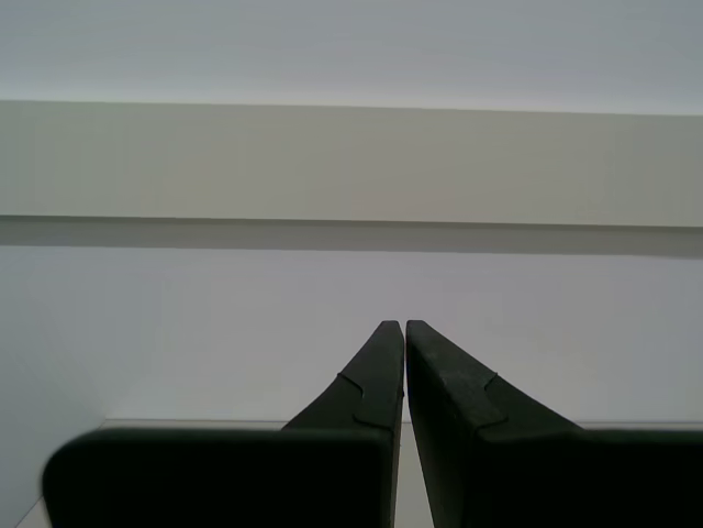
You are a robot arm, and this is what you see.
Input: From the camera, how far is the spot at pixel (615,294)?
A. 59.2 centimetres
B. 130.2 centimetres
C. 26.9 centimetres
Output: A.
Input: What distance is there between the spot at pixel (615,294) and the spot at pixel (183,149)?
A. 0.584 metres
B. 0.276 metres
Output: A.
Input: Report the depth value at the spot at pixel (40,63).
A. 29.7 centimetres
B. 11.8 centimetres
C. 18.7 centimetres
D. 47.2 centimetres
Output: D.
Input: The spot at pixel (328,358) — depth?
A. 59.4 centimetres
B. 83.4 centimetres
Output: A.
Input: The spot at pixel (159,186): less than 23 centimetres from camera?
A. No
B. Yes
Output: A.
